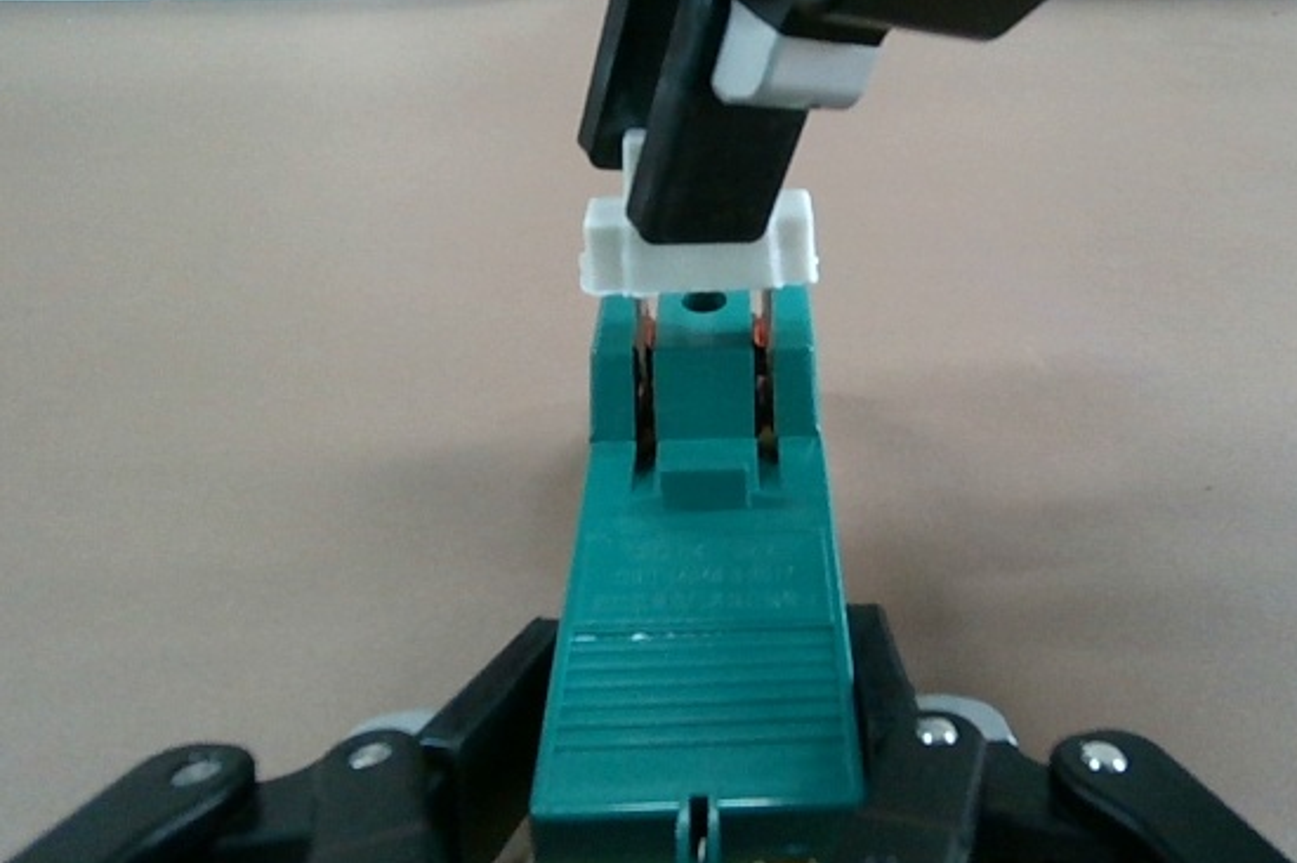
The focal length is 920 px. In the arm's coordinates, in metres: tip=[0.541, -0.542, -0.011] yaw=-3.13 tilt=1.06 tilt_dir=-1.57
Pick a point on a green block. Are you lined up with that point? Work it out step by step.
Green block: at (701, 680)
Spot straight below the gripper: (704, 657)
Gap right in the image ≈ 0.002 m
Gap up in the image ≈ -0.029 m
Image right, in the arm's axes = (cos(yaw), sin(yaw)) = (cos(-3.13), sin(-3.13)) = (-1.000, -0.012)
Image up, in the arm's axes = (-sin(yaw), cos(yaw)) = (0.012, -1.000)
Move = gap right * image right + gap up * image up = 0.002 * (-1.000, -0.012) + (-0.029) * (0.012, -1.000) = (-0.002, 0.029) m
Goal = tip + move = (0.541, -0.542) + (-0.002, 0.029) = (0.539, -0.513) m
Distance to move = sqrt((-0.002)^2 + 0.029^2) = 0.029 m
Lined up (within 0.02 m)? 0.029 >= 0.02, so no
